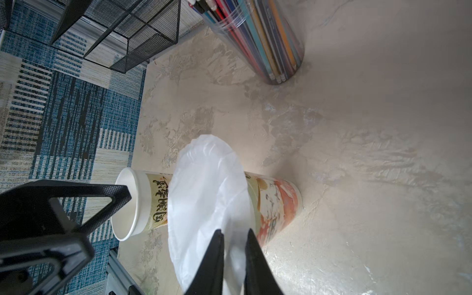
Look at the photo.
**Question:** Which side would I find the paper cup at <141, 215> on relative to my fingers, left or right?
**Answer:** Left.

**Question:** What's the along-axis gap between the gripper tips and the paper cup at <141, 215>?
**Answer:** About 0.085 meters.

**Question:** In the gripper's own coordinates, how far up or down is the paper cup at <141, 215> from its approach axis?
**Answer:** 0.077 meters down.

